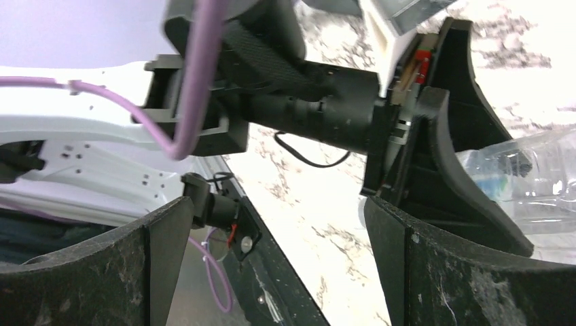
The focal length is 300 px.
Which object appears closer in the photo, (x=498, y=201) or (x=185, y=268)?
(x=498, y=201)

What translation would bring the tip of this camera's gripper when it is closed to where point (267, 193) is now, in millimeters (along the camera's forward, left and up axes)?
(398, 34, -34)

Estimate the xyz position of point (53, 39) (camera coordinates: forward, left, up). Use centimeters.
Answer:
(55.8, 45.5, 24.1)

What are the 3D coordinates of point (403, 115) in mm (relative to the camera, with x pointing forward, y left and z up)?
(172, -66, 29)

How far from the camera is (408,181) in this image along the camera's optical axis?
16.3cm

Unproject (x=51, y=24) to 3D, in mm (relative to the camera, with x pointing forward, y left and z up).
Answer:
(547, 448, 264)

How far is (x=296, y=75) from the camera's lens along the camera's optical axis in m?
0.169

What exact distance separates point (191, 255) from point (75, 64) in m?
0.468

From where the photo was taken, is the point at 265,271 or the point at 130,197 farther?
the point at 265,271

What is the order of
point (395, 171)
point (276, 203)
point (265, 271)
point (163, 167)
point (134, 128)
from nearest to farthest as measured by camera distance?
point (395, 171) < point (134, 128) < point (265, 271) < point (276, 203) < point (163, 167)

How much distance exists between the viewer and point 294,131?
0.704 ft

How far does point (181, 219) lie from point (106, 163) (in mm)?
319

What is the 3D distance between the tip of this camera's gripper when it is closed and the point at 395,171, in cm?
7.0

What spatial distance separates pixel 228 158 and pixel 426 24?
0.476 m

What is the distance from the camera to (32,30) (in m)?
0.539

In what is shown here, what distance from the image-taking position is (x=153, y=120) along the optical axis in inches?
8.55

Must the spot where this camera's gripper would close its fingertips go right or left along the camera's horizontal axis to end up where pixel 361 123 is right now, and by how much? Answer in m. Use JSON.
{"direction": "right", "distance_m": 0.051}

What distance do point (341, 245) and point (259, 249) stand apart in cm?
17.2

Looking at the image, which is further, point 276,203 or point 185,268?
point 185,268

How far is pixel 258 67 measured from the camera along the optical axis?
0.528ft

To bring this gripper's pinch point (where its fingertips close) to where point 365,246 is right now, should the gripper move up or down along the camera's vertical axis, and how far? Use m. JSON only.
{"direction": "down", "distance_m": 0.084}

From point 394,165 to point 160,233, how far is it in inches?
4.98

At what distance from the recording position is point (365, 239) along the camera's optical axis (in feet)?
1.235

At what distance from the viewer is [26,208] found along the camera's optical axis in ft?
2.118

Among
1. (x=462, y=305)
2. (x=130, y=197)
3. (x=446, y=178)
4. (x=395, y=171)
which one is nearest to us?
(x=462, y=305)

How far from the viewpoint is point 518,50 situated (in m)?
0.316

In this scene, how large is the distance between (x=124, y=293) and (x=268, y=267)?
16.48 inches
